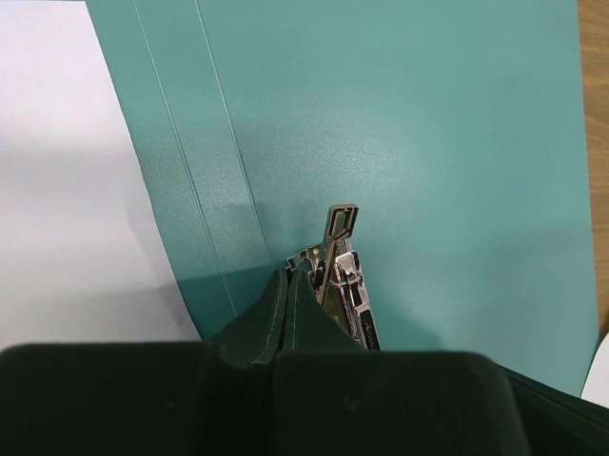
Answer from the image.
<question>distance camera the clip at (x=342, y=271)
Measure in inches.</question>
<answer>Maybe 5.9 inches.</answer>
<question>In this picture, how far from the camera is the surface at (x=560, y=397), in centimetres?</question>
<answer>That's 14.2 centimetres.</answer>
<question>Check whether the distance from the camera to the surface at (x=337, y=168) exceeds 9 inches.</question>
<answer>No</answer>
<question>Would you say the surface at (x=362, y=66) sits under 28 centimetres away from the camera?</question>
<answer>Yes</answer>
